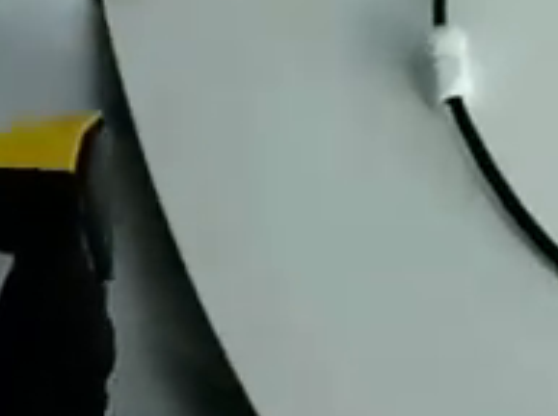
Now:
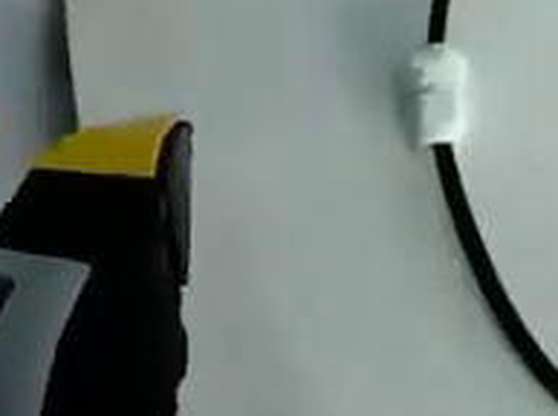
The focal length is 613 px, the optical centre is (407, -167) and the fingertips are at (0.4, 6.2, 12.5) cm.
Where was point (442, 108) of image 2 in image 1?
[451, 71]
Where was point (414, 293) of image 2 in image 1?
[442, 214]
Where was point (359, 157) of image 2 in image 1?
[382, 116]
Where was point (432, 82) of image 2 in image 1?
[441, 53]
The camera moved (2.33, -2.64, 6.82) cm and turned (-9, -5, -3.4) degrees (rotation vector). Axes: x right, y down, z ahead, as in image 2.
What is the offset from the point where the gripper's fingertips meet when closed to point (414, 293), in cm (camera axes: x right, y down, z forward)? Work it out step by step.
Same point in image 1: (442, 214)
Lens distortion: too large to triangulate
Depth ≈ 14.5 cm
Right of the camera ≈ 0.2 cm
Down from the camera ≈ 13.7 cm
Offset = (right, down, depth) - fingertips = (0.2, 13.7, 14.5) - (0.4, 6.2, 12.5) = (-0.2, 7.5, 2.0) cm
Between the fingers? no
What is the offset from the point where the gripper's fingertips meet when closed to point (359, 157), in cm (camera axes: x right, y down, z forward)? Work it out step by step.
Same point in image 1: (382, 116)
Lens distortion: noticeable, but triangulation still works here
With the camera's turn undone = (382, 116) rotated by (9, 5, 3.4) degrees = (422, 6)
Parallax in y = 6 - 157 = -151 px
Pixels from centre = 6 - (-167) = 173 px
Depth = (focal length * move down - pixels from centre * move ahead) / parallax = (613 * (-2.64) - 173 * 6.82) / (-151) = (-1618.32 - 1179.86) / (-151) = -2798.18 / (-151) = 18.5 cm
Right of the camera ≈ -1.6 cm
Down from the camera ≈ 10.9 cm
Offset = (right, down, depth) - fingertips = (-1.6, 10.9, 18.5) - (0.4, 6.2, 12.5) = (-2.0, 4.7, 6.0) cm
Between the fingers? no
